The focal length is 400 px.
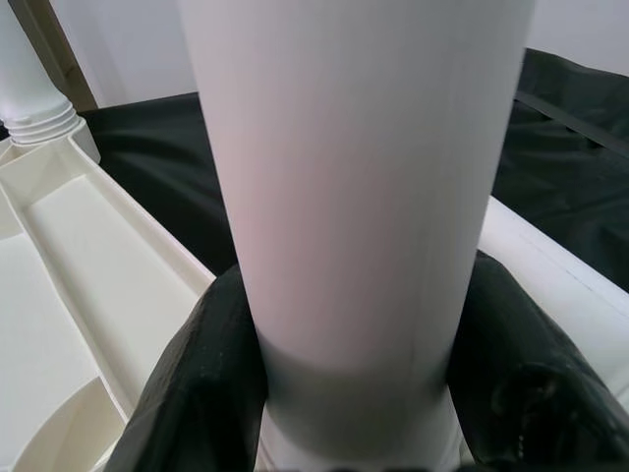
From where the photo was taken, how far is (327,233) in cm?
5.1

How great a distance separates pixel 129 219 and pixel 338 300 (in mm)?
232

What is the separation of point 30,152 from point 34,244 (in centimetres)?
9.7

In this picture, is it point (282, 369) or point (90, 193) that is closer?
point (282, 369)

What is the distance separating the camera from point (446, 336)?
0.06 metres

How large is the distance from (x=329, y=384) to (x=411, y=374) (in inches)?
0.51

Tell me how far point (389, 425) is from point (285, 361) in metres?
0.02

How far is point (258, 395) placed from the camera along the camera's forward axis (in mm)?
66

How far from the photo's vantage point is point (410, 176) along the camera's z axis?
0.164 ft

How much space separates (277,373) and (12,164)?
31.7 centimetres

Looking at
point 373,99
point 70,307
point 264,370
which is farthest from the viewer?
point 70,307

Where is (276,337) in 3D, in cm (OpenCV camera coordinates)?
(-0.6, 1.7, 6.1)

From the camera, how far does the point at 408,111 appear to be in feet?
0.16

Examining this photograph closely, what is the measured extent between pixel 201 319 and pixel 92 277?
7.35 inches

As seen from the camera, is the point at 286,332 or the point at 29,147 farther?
the point at 29,147

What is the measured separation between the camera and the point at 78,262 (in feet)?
0.76

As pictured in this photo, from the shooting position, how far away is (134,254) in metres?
0.23

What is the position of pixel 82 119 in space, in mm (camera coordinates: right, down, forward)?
(-202, -96, 343)

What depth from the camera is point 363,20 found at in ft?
0.14

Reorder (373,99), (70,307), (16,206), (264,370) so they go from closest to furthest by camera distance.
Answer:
1. (373,99)
2. (264,370)
3. (70,307)
4. (16,206)

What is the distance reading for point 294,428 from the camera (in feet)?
0.24

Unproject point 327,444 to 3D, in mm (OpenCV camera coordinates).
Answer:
(2, 39, 72)
